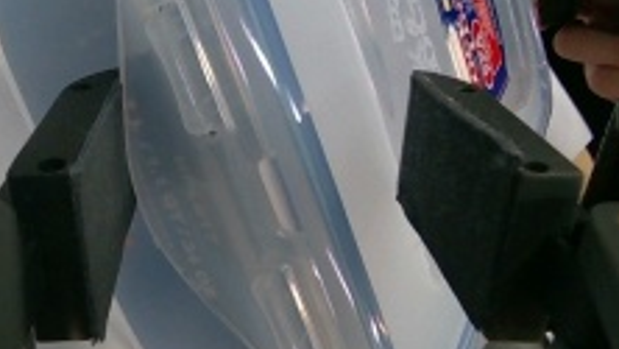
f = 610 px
### What is the distance between the camera and pixel (422, 107), in inches?
4.0in.

### Find the distance between pixel (190, 76) and the camera. (in inches)
3.5in.

### camera to pixel (322, 286) distance pls
(in inches)
4.0in.

### For this image, determine the depth of pixel (464, 149). (in inches)
3.6in.

### depth of pixel (520, 180)
(in inches)
3.1in.

### Need depth of pixel (288, 85) from the camera. (in inches)
3.7in.

